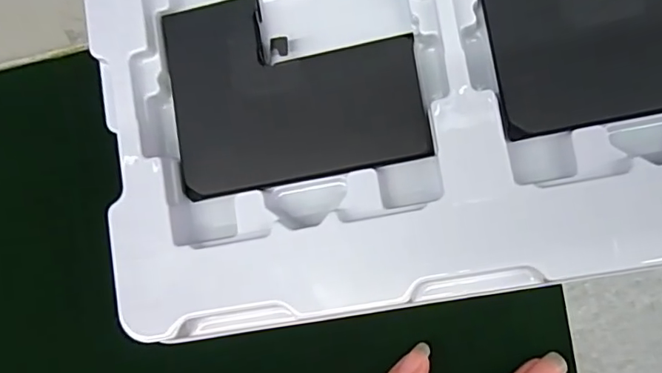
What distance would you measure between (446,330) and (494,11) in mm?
107

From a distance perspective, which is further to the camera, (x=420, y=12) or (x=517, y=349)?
(x=517, y=349)

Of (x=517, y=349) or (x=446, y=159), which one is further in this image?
(x=517, y=349)

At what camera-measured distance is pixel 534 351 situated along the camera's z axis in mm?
175

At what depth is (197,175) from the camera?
16.7 cm

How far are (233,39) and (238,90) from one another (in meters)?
0.016

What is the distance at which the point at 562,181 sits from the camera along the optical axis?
0.452 feet

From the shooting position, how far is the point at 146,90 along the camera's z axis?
6.74 inches

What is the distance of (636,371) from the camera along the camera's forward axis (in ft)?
0.549

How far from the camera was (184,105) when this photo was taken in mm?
171

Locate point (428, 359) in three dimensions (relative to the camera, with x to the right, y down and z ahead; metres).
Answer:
(0.034, 0.061, 0.180)

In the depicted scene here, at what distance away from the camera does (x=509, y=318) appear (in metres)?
0.178

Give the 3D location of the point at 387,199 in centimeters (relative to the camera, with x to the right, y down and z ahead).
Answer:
(1.7, 0.4, 15.5)

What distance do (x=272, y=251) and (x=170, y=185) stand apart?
0.039 m

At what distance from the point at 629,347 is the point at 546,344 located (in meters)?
0.028

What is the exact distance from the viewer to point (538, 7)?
14.7 centimetres

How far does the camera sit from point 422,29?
15.3 cm

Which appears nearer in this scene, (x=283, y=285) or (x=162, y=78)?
(x=283, y=285)

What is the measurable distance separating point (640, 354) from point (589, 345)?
0.056 feet

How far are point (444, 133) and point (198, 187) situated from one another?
7.7 cm

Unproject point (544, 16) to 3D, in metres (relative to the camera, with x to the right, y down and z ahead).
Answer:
(0.062, -0.049, 0.147)
